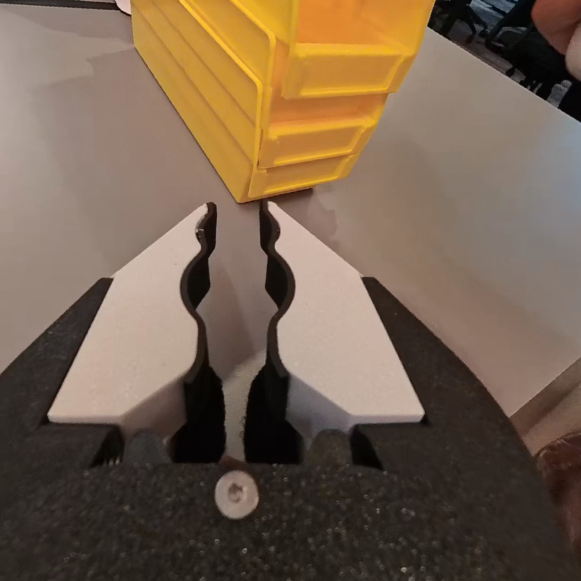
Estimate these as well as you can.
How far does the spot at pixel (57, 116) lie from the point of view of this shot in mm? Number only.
264
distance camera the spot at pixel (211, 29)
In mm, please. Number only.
203
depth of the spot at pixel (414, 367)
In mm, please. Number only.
79
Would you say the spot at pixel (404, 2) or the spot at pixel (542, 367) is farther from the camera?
spot at pixel (542, 367)
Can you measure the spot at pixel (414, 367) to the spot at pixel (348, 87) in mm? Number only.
186
